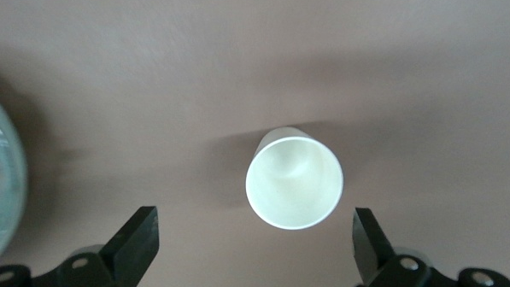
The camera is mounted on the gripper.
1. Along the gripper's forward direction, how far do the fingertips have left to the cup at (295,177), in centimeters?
16.8 cm.
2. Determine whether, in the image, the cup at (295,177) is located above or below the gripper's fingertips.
Above.
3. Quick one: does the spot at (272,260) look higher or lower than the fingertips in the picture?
Lower.
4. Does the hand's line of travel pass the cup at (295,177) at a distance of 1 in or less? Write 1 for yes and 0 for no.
0
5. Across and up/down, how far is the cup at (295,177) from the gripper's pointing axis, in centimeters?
Right: 2.9 cm / down: 3.0 cm.
